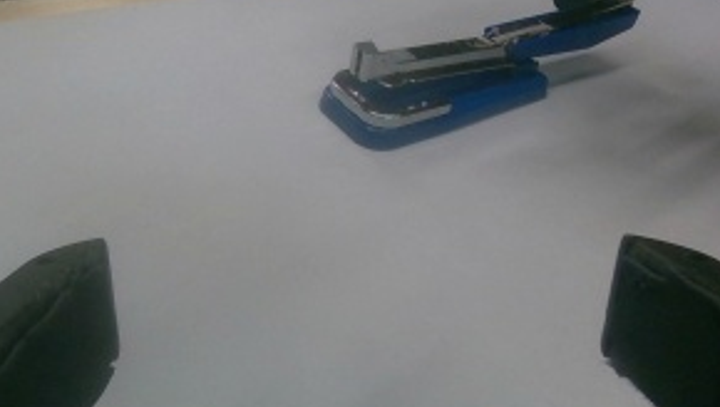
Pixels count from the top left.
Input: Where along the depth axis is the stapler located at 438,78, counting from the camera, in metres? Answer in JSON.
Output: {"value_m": 0.287}
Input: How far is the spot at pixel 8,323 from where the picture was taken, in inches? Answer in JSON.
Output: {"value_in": 2.4}
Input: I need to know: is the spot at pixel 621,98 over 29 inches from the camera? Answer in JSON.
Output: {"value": false}
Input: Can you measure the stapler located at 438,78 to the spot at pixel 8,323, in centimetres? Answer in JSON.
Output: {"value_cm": 25.3}
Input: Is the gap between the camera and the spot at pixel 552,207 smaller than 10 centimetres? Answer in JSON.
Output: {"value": false}
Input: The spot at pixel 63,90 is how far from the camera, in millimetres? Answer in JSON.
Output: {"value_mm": 279}
